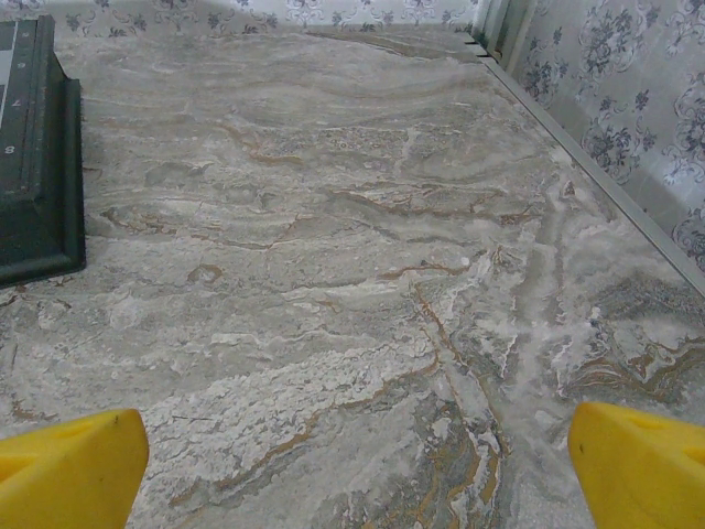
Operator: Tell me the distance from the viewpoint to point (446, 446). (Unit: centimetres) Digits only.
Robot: 15.3
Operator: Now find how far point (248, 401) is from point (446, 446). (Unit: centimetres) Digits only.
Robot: 7.4
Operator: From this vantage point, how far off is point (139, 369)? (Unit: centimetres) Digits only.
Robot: 16.3
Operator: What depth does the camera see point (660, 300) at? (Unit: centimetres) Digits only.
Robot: 20.6
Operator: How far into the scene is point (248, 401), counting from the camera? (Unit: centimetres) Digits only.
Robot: 15.8
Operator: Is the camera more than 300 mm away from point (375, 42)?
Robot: yes
